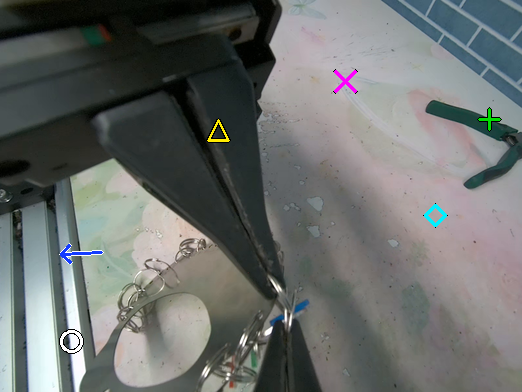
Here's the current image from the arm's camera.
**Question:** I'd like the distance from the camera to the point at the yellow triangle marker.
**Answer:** The camera is 7.1 cm from the point at the yellow triangle marker.

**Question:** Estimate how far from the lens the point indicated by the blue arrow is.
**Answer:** About 24.9 cm.

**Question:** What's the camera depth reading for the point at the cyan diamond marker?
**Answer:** It's roughly 26.1 cm from the lens.

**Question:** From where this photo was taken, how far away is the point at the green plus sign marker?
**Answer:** The depth is 32.3 cm.

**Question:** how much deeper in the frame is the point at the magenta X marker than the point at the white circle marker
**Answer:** Close to 18.1 cm.

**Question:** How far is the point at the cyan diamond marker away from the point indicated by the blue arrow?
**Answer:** Approximately 43.1 cm.

